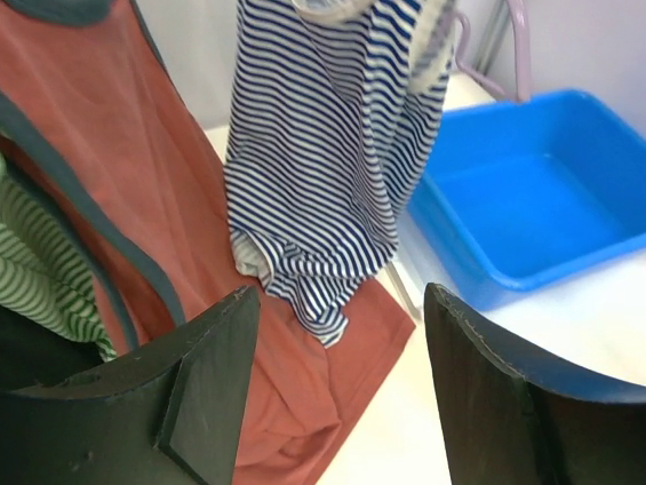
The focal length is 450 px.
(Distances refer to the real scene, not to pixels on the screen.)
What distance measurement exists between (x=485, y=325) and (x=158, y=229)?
31.9 centimetres

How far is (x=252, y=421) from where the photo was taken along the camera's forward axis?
466 mm

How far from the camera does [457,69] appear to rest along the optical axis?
38.66 inches

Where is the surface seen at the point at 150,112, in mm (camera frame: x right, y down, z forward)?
(-161, -121, 418)

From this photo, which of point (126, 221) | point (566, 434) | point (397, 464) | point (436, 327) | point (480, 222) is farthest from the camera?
point (480, 222)

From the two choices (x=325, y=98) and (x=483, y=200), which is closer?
(x=325, y=98)

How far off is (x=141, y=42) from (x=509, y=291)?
461 millimetres

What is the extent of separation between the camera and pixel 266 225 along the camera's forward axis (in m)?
0.55

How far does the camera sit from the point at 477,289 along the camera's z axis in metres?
0.57

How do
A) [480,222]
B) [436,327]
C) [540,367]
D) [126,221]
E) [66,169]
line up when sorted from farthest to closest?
1. [480,222]
2. [126,221]
3. [66,169]
4. [436,327]
5. [540,367]

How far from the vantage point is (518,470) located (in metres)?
0.07

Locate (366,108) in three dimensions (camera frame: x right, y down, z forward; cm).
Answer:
(3.5, -10.8, 35.7)

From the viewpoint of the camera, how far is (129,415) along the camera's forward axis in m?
0.06

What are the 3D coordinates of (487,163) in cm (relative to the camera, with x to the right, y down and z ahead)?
(29.3, -14.1, 78.2)

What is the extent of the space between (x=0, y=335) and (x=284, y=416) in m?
0.27

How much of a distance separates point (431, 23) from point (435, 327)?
0.799 ft

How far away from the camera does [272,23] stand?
0.41 metres

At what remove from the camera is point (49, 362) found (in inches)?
15.40

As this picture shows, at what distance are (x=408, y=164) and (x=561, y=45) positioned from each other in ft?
1.95

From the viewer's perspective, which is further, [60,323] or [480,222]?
[480,222]

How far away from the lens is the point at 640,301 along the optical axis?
25.56 inches

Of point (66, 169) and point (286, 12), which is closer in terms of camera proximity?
point (66, 169)

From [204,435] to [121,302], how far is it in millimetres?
259
